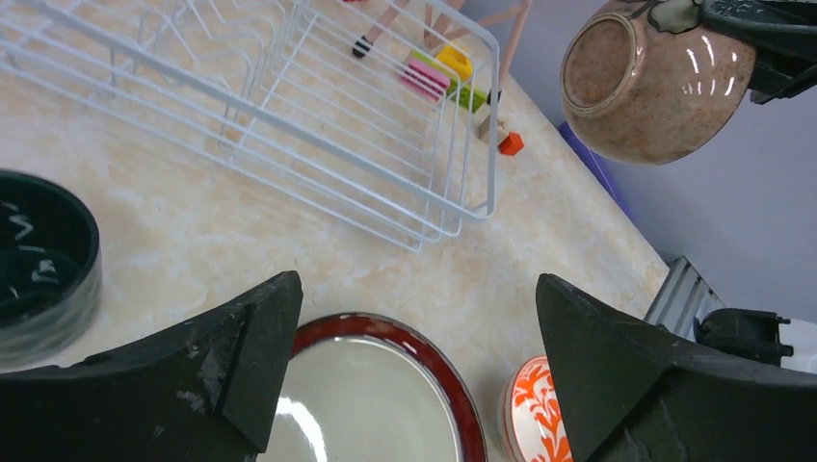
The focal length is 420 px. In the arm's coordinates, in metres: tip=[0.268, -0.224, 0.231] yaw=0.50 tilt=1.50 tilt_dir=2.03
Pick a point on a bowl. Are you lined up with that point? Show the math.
Bowl: at (49, 231)
Going straight down, the gripper lands at: (278, 409)
Error right in the picture ≈ -0.164 m
Error up in the picture ≈ 0.075 m
Picture right, in the arm's axes = (cos(yaw), sin(yaw)) = (cos(0.50), sin(0.50)) = (0.878, 0.479)
Picture up, in the arm's axes = (-sin(yaw), cos(yaw)) = (-0.479, 0.878)
Move = error right * picture right + error up * picture up = -0.164 * (0.878, 0.479) + 0.075 * (-0.479, 0.878) = (-0.180, -0.013) m
Goal = tip + move = (0.268, -0.224) + (-0.180, -0.013) = (0.088, -0.237) m
Length of the move = sqrt((-0.180)^2 + (-0.013)^2) = 0.180 m
Lined up (within 0.02 m)? 0.180 >= 0.02, so no
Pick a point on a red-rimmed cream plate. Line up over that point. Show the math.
Red-rimmed cream plate: at (376, 404)
Going straight down, the gripper lands at: (278, 409)
Error right in the picture ≈ 0.067 m
Error up in the picture ≈ 0.007 m
Picture right, in the arm's axes = (cos(yaw), sin(yaw)) = (cos(0.50), sin(0.50)) = (0.878, 0.479)
Picture up, in the arm's axes = (-sin(yaw), cos(yaw)) = (-0.479, 0.878)
Move = error right * picture right + error up * picture up = 0.067 * (0.878, 0.479) + 0.007 * (-0.479, 0.878) = (0.055, 0.038) m
Goal = tip + move = (0.268, -0.224) + (0.055, 0.038) = (0.323, -0.186) m
Length of the move = sqrt(0.055^2 + 0.038^2) = 0.067 m
Lined up already (within 0.02 m)? 0.067 >= 0.02, so no
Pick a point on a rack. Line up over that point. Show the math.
Rack: at (230, 74)
Going straight down, the gripper lands at: (278, 409)
Error right in the picture ≈ -0.115 m
Error up in the picture ≈ 0.318 m
Picture right, in the arm's axes = (cos(yaw), sin(yaw)) = (cos(0.50), sin(0.50)) = (0.878, 0.479)
Picture up, in the arm's axes = (-sin(yaw), cos(yaw)) = (-0.479, 0.878)
Move = error right * picture right + error up * picture up = -0.115 * (0.878, 0.479) + 0.318 * (-0.479, 0.878) = (-0.253, 0.224) m
Goal = tip + move = (0.268, -0.224) + (-0.253, 0.224) = (0.015, 0.000) m
Length of the move = sqrt((-0.253)^2 + 0.224^2) = 0.338 m
Lined up already (within 0.02 m)? 0.338 >= 0.02, so no
